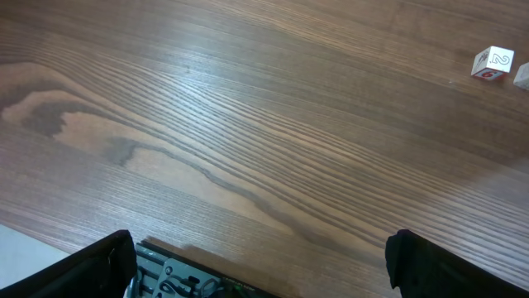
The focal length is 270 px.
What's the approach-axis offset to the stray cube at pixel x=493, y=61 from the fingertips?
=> 290mm
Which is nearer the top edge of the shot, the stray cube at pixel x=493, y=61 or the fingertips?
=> the stray cube at pixel x=493, y=61
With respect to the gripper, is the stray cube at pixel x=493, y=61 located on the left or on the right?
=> right
